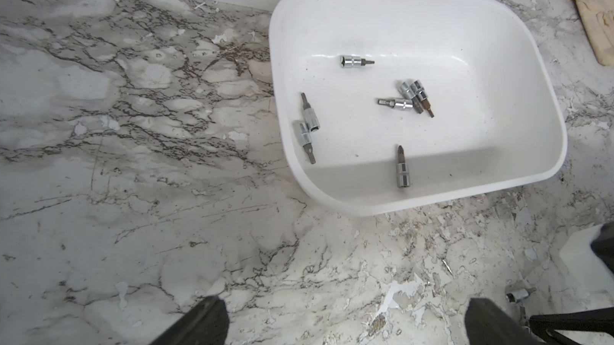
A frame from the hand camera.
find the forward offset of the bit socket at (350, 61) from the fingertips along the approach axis 19.9 cm more.
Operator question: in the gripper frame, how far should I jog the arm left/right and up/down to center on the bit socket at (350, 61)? It's 0.6 cm right and 6.0 cm up.
